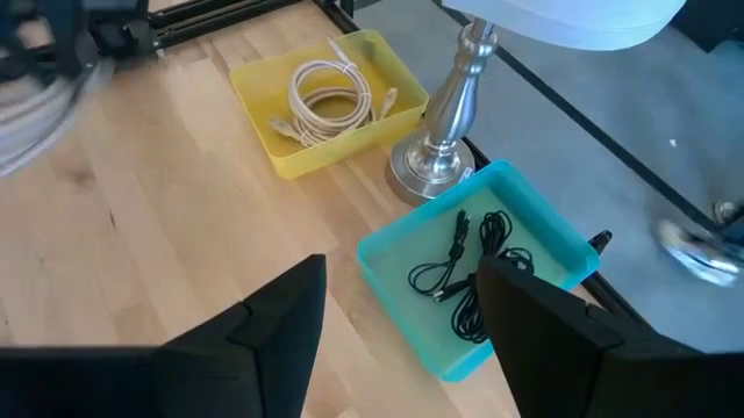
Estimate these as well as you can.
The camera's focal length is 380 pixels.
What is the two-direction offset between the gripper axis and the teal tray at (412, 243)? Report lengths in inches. 1.8 to the right / 6.8 down
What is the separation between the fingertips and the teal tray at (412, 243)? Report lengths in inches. 16.4
